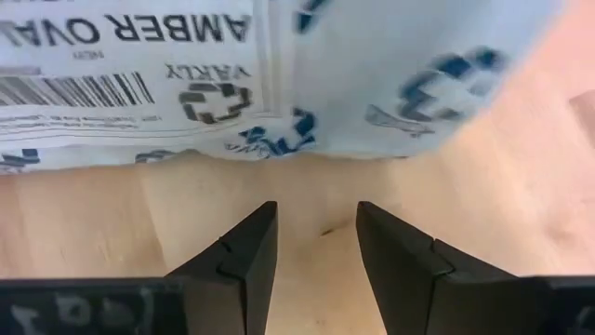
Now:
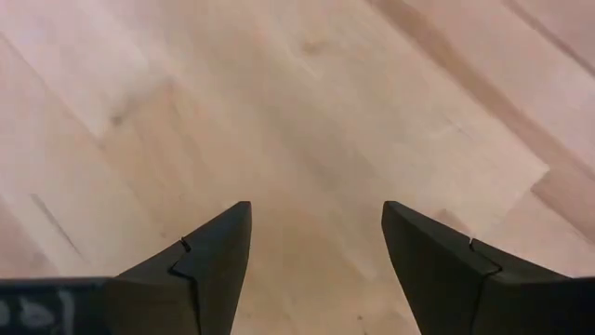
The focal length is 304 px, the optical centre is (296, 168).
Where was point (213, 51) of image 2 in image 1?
[448, 203]
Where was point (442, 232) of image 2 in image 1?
on the gripper
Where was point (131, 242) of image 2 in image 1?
out of view
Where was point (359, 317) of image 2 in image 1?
out of view
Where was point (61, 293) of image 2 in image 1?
on the gripper
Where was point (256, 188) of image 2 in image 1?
out of view
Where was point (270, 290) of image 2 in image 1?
out of view
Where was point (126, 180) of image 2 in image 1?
[312, 318]
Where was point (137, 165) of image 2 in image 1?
[329, 303]
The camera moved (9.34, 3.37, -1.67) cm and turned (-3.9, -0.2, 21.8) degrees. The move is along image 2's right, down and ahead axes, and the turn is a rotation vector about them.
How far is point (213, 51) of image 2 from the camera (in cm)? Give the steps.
Same point in image 1: (448, 203)
Lens distortion: small
With the camera's turn undone = (448, 203) rotated by (3.9, 0.2, -21.8) degrees = (448, 124)
Shift in x = 448 - 213 = 235 px
Pixels from centre = 448 - 296 = 152 px
Depth = (focal length * move right - pixels from centre * move ahead) / shift = (304 * 9.34 - 152 * (-1.67)) / 235 = (2839.36 - (-253.84)) / 235 = 3093.2 / 235 = 13.2 cm
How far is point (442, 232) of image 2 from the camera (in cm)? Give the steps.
Same point in image 1: it moves with the camera, so can't triangulate
Depth: about 8.1 cm
